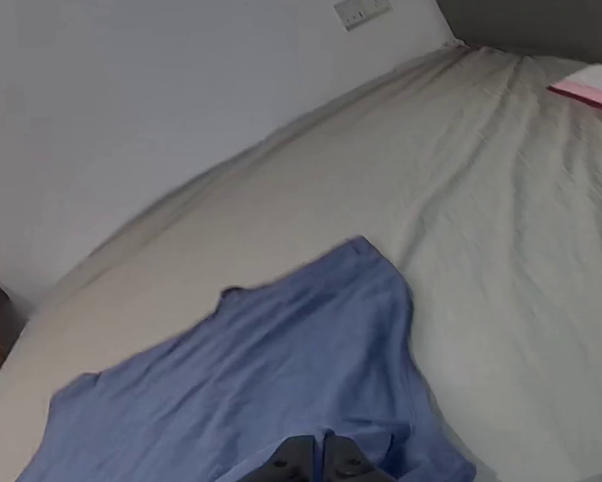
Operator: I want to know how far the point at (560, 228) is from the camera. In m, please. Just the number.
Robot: 0.360
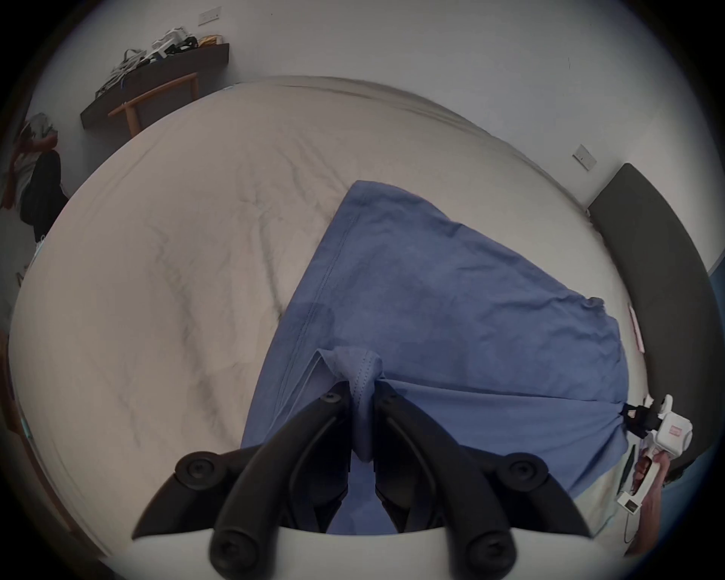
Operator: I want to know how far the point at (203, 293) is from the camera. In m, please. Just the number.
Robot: 0.138
